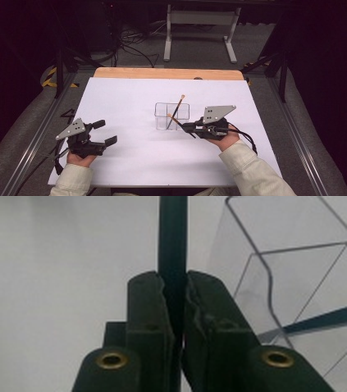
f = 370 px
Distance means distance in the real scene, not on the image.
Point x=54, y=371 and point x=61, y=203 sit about 178 mm from each other.
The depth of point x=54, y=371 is 237 mm.
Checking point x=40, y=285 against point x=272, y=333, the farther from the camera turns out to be point x=40, y=285.
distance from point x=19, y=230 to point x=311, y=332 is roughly 249 mm
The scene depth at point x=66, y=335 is 254 mm.
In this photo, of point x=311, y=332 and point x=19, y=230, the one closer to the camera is point x=311, y=332.
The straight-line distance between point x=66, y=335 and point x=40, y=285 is 52 mm.
